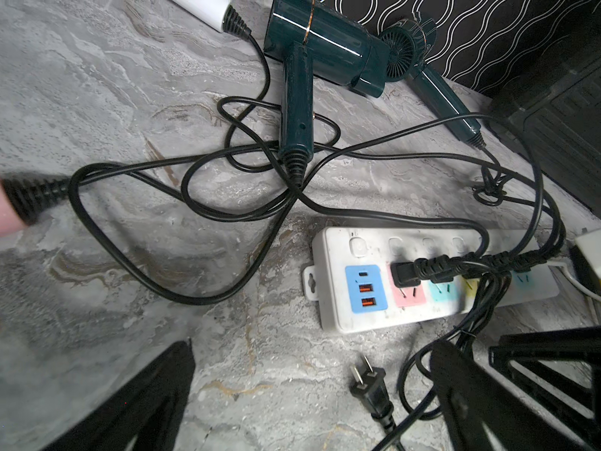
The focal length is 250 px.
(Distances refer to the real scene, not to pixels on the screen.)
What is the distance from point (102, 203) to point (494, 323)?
38.6 cm

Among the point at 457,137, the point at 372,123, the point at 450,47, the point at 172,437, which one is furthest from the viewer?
the point at 450,47

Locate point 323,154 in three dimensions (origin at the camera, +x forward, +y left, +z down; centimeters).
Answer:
(27.8, -2.6, -7.5)

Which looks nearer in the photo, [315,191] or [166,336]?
[166,336]

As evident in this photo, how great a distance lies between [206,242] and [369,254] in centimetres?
13.4

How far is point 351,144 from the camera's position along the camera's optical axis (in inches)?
11.74

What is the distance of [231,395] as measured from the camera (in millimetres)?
174

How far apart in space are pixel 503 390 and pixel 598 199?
1.995 feet

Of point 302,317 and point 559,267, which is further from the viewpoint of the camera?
point 559,267

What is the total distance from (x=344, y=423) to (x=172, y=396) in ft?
0.50

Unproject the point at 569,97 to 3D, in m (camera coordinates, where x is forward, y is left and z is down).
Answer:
(0.336, -0.391, -0.173)

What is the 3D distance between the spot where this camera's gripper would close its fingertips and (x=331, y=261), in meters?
0.11

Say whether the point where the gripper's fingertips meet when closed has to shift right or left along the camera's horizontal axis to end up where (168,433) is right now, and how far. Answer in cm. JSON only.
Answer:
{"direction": "left", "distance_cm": 4.7}

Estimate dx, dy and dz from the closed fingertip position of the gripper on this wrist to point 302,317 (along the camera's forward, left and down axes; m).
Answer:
(0.111, 0.003, 0.023)

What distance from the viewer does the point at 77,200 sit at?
16.3 cm

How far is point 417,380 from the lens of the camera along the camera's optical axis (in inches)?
8.72

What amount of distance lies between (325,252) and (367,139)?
17.6cm

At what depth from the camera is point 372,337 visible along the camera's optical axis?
22.2 cm

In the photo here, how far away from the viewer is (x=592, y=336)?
154 mm

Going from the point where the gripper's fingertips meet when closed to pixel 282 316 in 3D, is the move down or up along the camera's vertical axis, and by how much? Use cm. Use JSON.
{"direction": "down", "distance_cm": 2.0}

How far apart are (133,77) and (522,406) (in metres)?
0.32

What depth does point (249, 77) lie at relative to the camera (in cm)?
28.0

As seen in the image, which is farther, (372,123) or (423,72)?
(423,72)

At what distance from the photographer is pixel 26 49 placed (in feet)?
0.68

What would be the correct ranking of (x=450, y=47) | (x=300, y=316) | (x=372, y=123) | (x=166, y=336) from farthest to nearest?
(x=450, y=47), (x=372, y=123), (x=300, y=316), (x=166, y=336)

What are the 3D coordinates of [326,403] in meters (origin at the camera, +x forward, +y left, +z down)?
(0.192, -0.020, 0.123)

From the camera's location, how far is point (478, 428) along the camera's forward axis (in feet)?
0.25
